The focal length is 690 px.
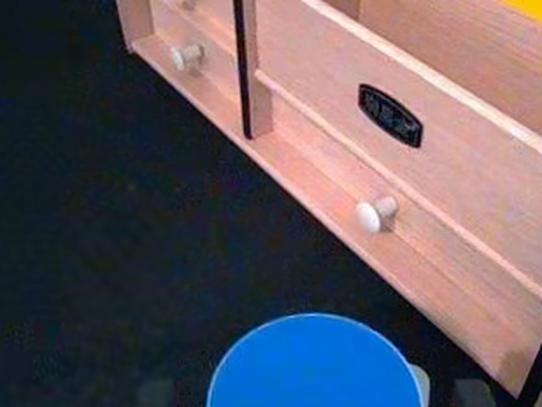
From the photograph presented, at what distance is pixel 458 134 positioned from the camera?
8.11 inches

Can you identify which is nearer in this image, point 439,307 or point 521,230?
point 521,230

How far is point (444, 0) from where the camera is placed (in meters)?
0.262

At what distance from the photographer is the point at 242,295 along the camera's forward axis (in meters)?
0.269

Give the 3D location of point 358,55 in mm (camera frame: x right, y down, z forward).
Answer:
(29, -50, 229)

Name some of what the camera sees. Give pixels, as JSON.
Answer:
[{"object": "box", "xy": [497, 95]}]

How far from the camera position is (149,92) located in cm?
36.1

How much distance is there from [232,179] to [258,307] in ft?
0.233

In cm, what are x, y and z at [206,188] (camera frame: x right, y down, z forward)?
(-2.9, -0.7, 31.0)

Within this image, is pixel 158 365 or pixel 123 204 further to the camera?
pixel 123 204

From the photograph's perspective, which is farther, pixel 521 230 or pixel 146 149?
pixel 146 149

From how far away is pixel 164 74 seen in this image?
361mm

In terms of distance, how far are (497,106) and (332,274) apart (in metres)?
0.092

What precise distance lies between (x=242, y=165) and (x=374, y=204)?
0.082 metres

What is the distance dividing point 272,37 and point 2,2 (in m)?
0.243

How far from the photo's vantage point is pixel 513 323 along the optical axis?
0.236 meters

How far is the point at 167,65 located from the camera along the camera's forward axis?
36.2cm

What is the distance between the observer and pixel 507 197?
7.87 inches
